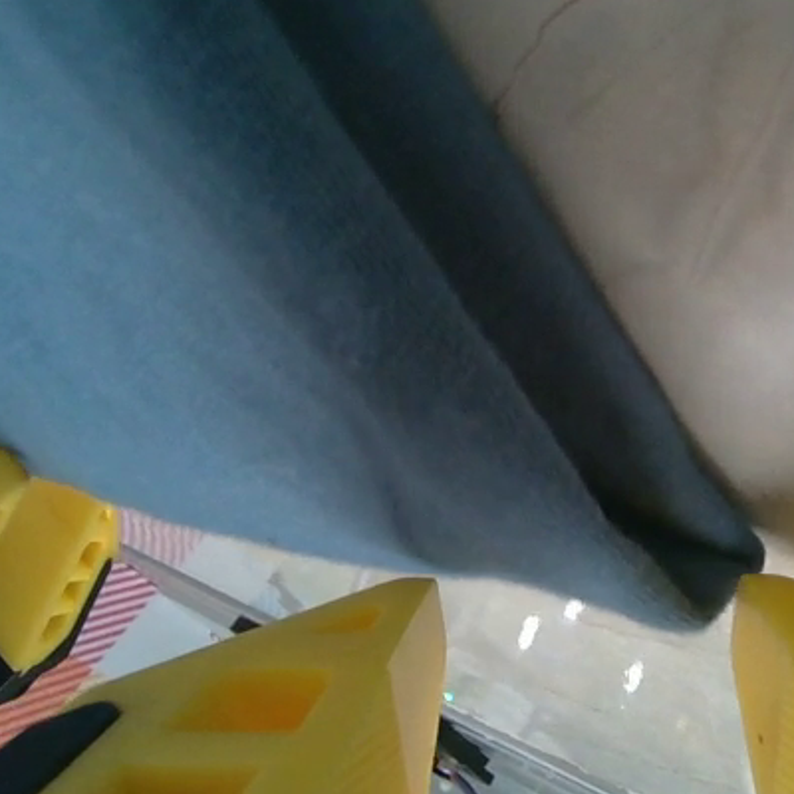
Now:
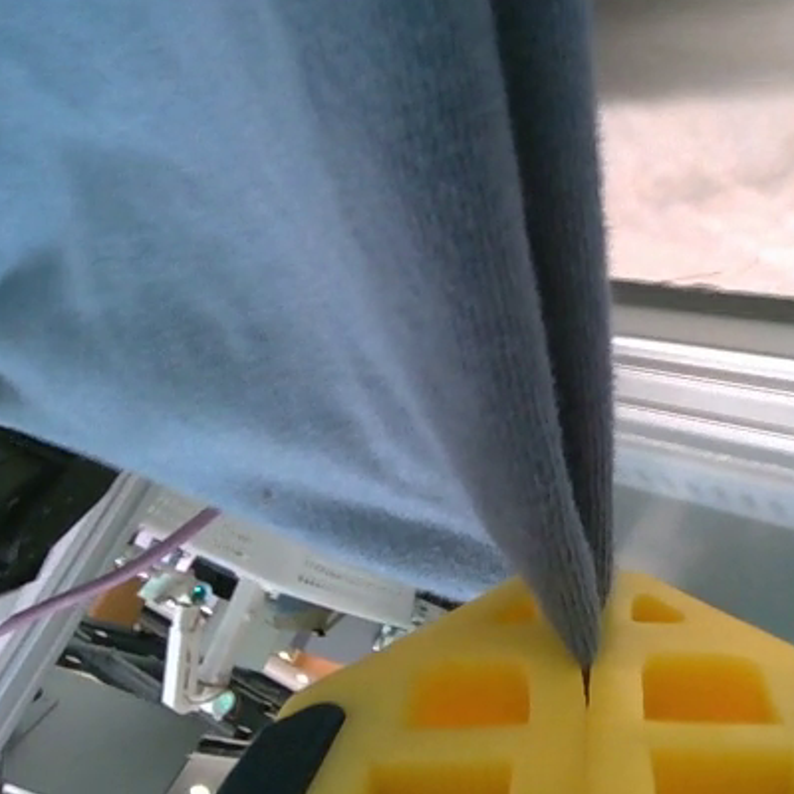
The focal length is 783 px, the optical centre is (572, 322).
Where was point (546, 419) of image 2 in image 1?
moved
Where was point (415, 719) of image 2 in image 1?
on the gripper
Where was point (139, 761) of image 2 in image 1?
out of view
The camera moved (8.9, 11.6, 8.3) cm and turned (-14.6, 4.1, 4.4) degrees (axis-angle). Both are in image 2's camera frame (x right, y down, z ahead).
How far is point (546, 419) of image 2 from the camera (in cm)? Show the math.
Same point in image 1: it moved, so can't triangulate
Depth by eye ≈ 7.6 cm
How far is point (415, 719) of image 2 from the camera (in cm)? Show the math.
Same point in image 1: it moves with the camera, so can't triangulate
Depth by eye ≈ 6.7 cm
